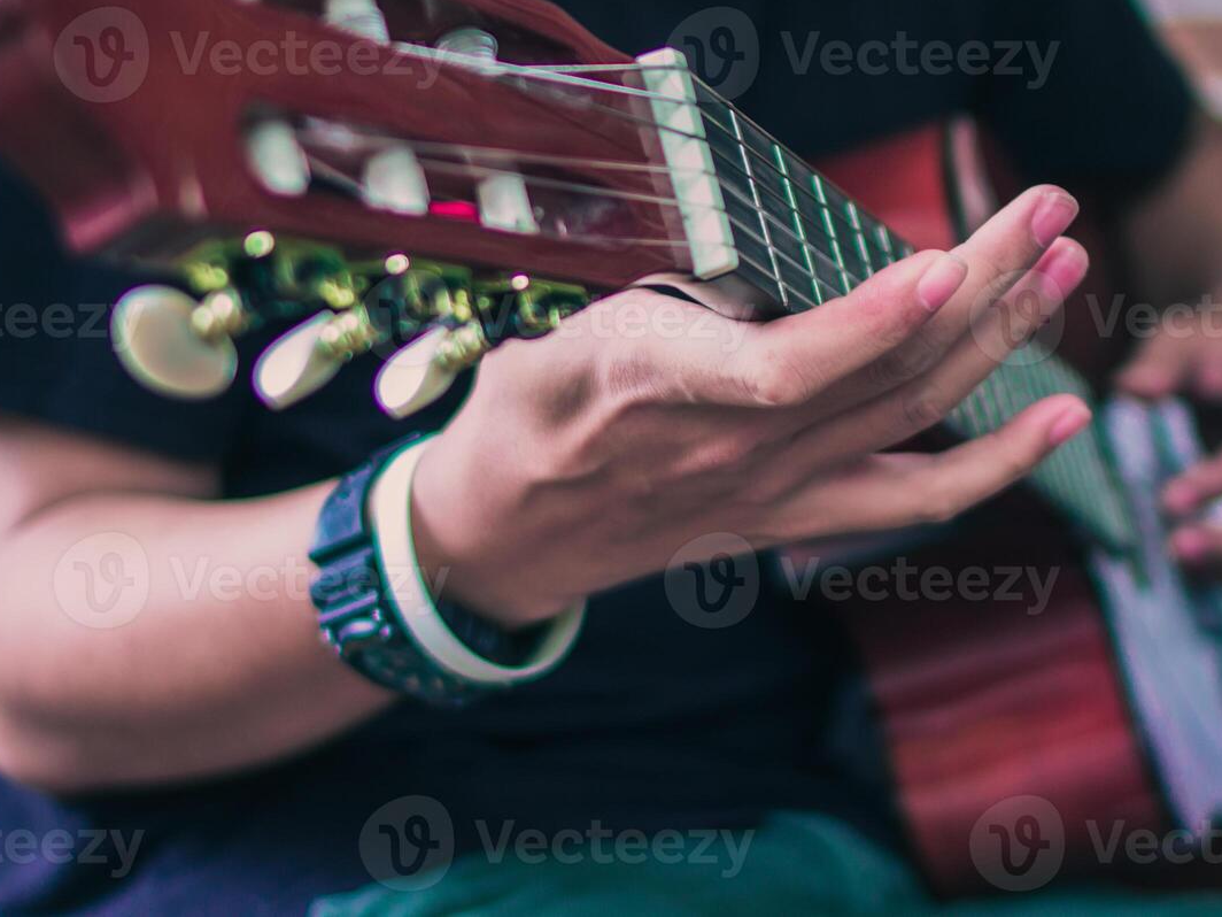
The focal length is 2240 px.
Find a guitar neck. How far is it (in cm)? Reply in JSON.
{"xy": [856, 247], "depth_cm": 109.1}
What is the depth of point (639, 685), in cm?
131.7
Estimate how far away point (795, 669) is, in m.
1.44
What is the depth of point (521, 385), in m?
0.99
